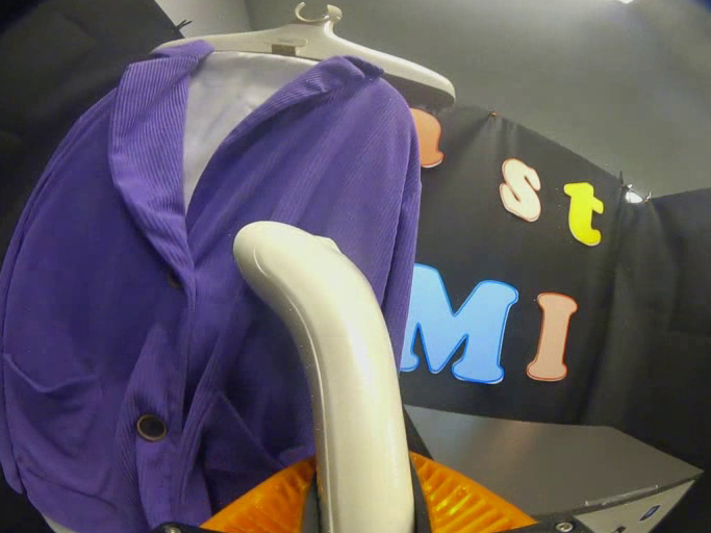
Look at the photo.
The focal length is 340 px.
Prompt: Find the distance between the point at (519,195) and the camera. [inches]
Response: Roughly 38.0 inches.

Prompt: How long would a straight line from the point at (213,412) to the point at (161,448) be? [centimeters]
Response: Just about 5.6 centimeters.

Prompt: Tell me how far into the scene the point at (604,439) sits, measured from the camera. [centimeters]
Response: Estimated at 44.0 centimeters.

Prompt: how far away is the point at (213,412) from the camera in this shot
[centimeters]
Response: The point at (213,412) sits about 18.0 centimeters away.

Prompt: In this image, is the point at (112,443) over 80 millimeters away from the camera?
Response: yes

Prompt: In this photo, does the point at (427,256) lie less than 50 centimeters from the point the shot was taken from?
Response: no

